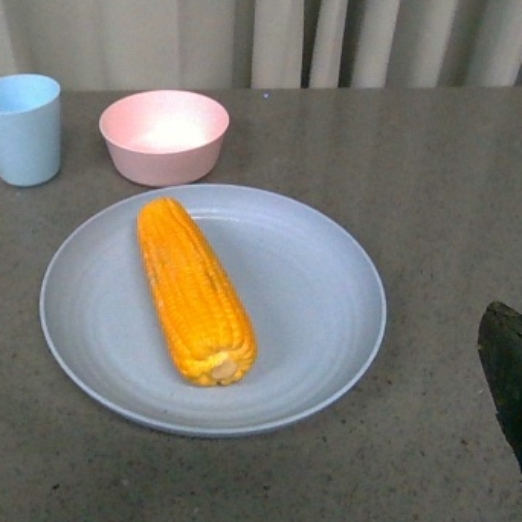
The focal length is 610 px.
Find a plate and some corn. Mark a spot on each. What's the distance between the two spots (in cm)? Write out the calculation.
Plate: at (309, 286), depth ≈ 43.8 cm
Corn: at (203, 319), depth ≈ 35.4 cm
Difference across the image ≈ 8.0 cm
Depth difference = 43.8 - 35.4 = 8.4 cm
Straight-line distance = √(difference across the image² + depth difference²) = √(8.0² + 8.4²) = 11.6 cm
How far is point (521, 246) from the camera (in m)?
0.482
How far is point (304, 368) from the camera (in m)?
0.374
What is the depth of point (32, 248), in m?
0.487
